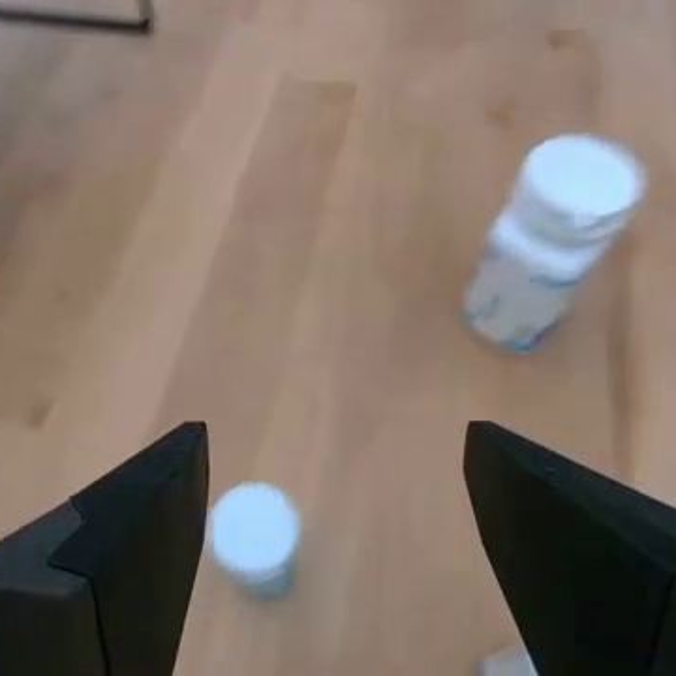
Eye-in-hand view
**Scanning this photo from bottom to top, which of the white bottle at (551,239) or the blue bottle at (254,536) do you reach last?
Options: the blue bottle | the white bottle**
the white bottle

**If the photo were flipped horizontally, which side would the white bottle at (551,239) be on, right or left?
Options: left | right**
left

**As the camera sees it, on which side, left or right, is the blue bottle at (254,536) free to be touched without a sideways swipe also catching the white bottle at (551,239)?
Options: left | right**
left

